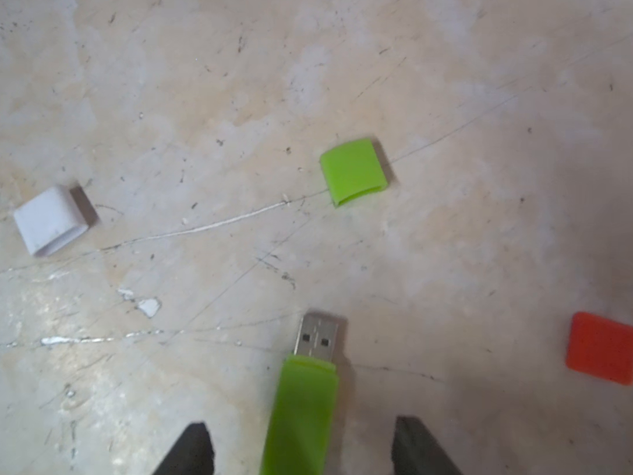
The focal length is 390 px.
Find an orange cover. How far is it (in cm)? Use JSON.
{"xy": [601, 349], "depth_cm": 12.2}
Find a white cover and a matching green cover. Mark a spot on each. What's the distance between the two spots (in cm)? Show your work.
White cover: at (52, 220), depth ≈ 13.1 cm
Matching green cover: at (354, 171), depth ≈ 13.1 cm
Gap in the image plane ≈ 10.2 cm
Depth gap = 13.1 - 13.1 = 0.0 cm
Distance = √(gap in the image plane² + depth gap²) = √(10.2² + 0.0²) = 10.2 cm
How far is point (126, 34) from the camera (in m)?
0.15
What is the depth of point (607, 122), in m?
0.14
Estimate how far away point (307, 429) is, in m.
0.12
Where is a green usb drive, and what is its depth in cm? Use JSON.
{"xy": [299, 432], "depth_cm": 11.8}
